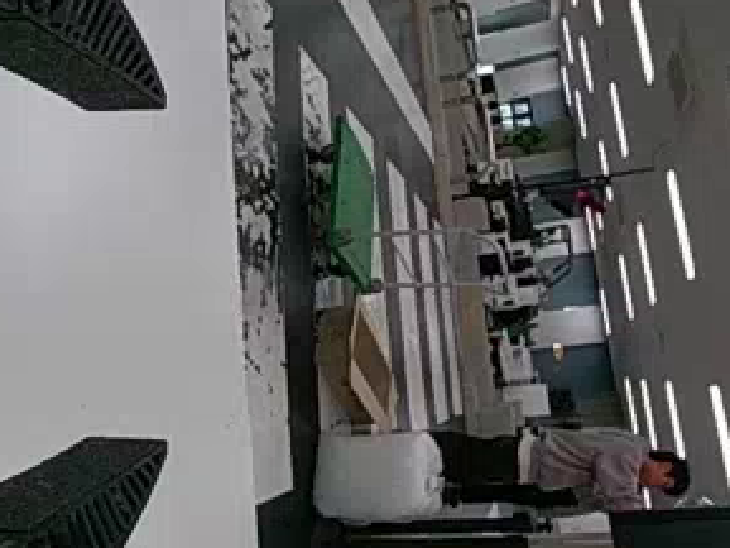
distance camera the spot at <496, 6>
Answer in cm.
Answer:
About 1005.0 cm
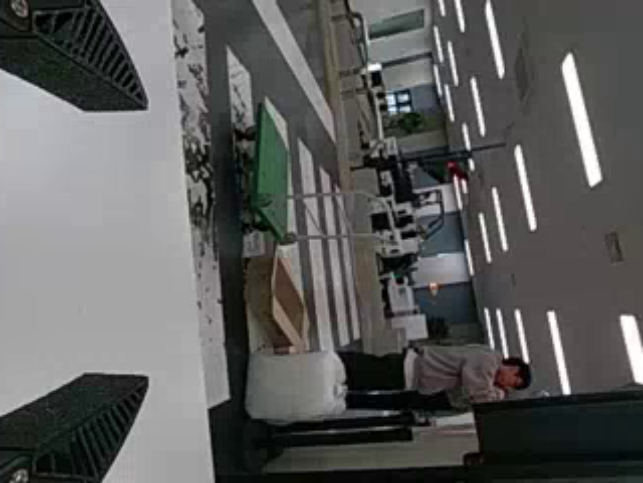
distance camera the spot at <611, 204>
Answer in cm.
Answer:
About 380.4 cm
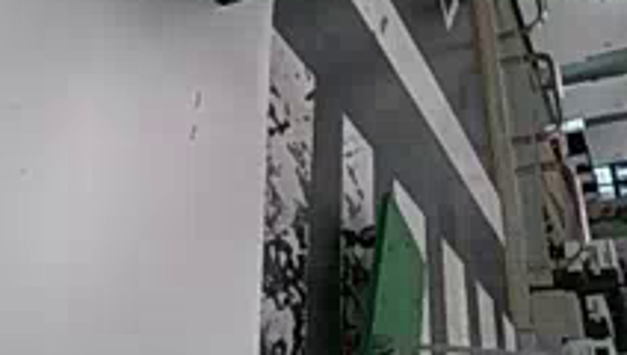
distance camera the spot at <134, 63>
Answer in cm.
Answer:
About 53.7 cm
